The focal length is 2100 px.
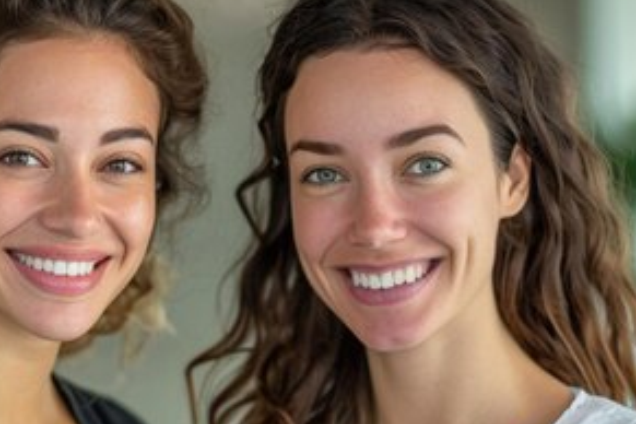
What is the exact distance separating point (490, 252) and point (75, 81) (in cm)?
44

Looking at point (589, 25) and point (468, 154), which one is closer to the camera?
point (468, 154)

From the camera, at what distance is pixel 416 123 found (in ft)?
6.64

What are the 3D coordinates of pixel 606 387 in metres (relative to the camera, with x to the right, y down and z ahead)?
(0.30, 0.18, 2.19)

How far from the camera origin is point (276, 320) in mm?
2319

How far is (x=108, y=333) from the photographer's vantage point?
241 centimetres

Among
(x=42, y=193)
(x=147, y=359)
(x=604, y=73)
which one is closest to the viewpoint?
(x=42, y=193)

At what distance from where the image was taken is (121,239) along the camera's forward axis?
82.1 inches

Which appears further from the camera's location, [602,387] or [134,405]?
[134,405]

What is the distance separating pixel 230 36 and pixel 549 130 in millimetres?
1949

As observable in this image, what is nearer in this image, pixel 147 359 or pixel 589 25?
pixel 147 359

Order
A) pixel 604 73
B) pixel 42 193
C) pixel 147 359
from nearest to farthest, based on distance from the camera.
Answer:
pixel 42 193, pixel 147 359, pixel 604 73

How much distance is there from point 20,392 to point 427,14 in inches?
22.0

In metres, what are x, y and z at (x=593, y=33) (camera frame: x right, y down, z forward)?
(0.75, -0.48, 5.73)

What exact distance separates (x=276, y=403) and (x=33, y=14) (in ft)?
1.72

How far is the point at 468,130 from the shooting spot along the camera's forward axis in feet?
6.74

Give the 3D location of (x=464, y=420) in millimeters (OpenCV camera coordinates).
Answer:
(148, 211, 2120)

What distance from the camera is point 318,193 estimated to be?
81.9 inches

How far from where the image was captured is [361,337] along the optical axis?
82.7 inches

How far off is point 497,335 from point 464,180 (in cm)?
19

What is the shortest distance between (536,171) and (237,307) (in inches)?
16.4

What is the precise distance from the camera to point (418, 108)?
2028 millimetres

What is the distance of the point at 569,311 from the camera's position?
222 cm
